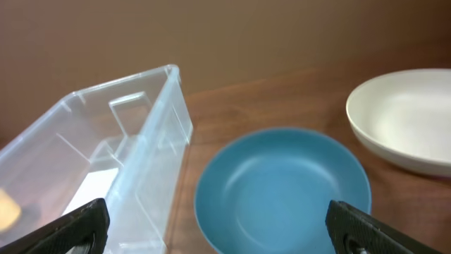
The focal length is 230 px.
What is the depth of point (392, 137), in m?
0.331
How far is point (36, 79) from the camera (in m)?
0.647
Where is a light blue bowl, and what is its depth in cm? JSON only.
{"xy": [273, 179], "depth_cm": 33.1}
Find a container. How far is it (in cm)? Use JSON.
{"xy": [101, 148], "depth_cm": 53.1}
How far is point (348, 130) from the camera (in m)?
0.368
